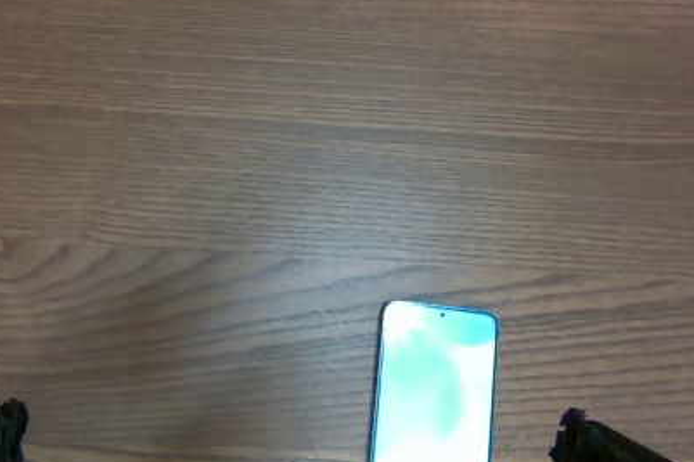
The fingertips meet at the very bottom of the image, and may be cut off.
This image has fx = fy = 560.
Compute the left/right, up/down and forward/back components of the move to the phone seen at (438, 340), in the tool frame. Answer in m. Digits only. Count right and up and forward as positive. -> 0.090, -0.137, 0.221
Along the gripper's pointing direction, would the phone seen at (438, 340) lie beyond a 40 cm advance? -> Nope.
